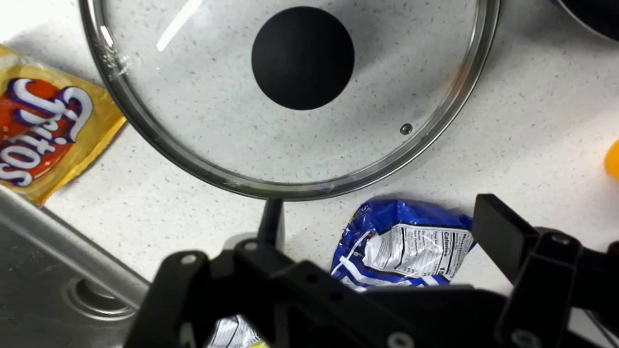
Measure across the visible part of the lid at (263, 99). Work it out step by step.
Actual size ≈ 26.8 cm
Endpoints: (115, 99), (465, 99)
Size in pixels = 465 - 115 = 350 px
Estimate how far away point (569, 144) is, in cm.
32.6
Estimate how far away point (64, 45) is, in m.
0.244
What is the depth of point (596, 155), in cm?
33.6
